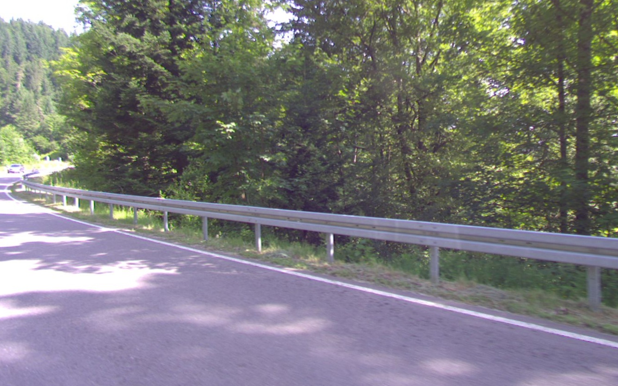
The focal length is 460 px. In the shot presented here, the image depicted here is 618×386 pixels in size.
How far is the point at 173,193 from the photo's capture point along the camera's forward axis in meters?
21.2

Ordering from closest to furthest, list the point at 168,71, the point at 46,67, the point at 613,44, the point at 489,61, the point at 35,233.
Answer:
the point at 613,44
the point at 35,233
the point at 489,61
the point at 168,71
the point at 46,67

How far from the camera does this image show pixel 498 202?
10882 mm

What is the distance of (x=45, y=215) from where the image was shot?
1693 centimetres

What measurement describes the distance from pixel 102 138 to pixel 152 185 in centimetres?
938

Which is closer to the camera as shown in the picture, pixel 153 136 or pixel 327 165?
pixel 327 165

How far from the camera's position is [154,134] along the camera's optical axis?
23148 mm

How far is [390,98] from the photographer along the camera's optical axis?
18.8 meters

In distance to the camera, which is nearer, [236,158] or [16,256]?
[16,256]

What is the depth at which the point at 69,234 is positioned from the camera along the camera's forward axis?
463 inches

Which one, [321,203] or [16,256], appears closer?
[16,256]

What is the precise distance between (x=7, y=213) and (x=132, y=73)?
11.2 meters

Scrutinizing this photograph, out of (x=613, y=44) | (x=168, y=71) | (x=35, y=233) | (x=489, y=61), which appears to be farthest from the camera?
(x=168, y=71)

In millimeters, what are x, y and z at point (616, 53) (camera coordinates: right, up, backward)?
(6442, 2832, -8978)

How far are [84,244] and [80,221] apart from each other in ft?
17.3

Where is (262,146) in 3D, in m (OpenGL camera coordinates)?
(-1.37, 1.38, -14.06)

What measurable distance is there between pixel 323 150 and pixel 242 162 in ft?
9.74

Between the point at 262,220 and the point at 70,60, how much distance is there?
1156 inches

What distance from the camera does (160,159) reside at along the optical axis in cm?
2312

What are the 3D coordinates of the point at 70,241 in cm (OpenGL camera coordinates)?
(-510, -99, -1064)

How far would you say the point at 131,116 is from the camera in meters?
25.4

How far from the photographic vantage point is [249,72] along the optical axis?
12.5 metres

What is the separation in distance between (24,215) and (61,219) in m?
2.54
